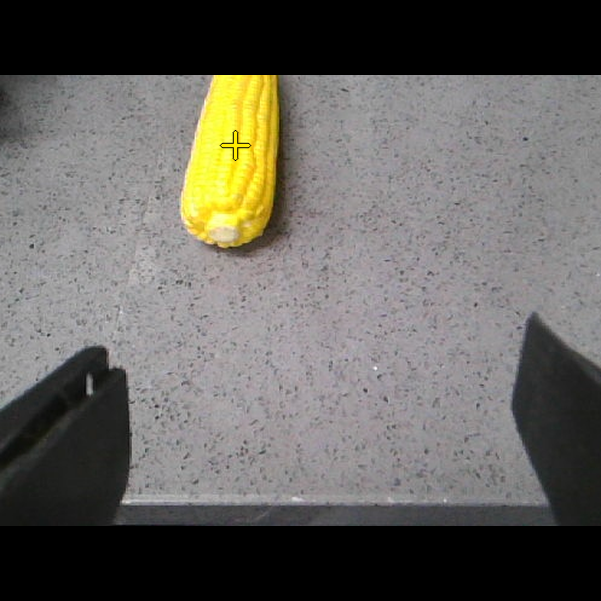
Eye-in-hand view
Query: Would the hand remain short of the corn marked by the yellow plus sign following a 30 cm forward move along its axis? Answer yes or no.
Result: no
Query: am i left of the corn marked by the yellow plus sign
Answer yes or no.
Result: no
